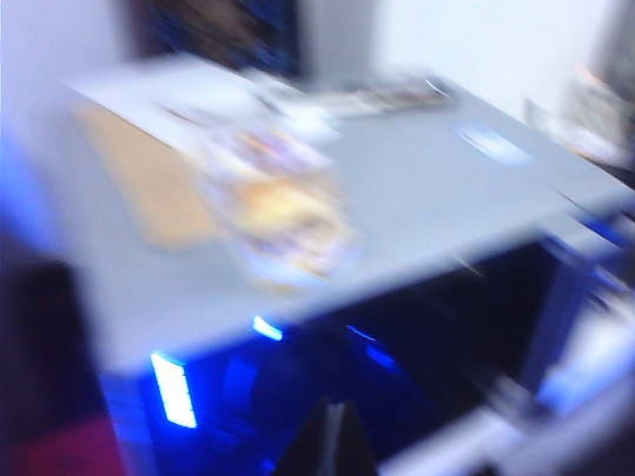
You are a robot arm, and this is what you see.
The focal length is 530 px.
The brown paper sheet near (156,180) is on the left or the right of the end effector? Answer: Left
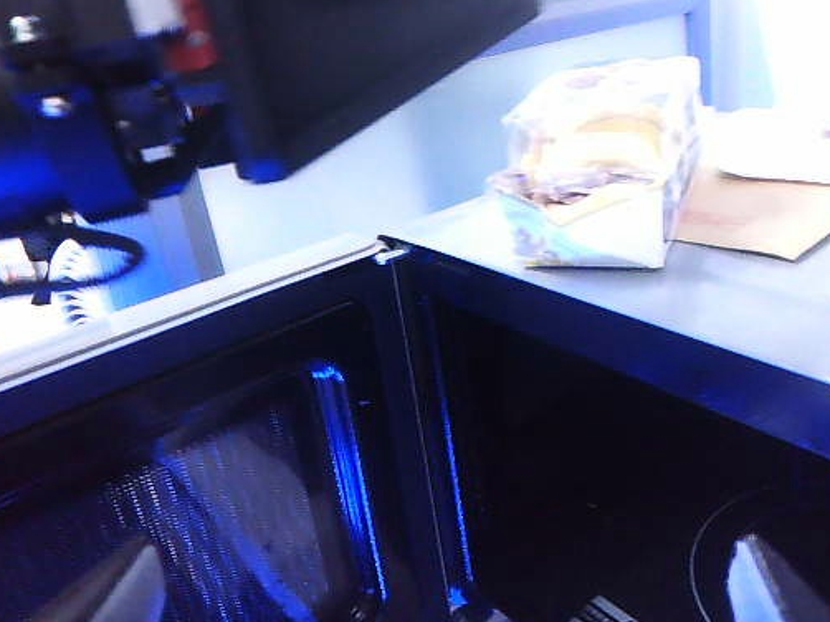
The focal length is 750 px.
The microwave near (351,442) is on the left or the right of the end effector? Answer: Left
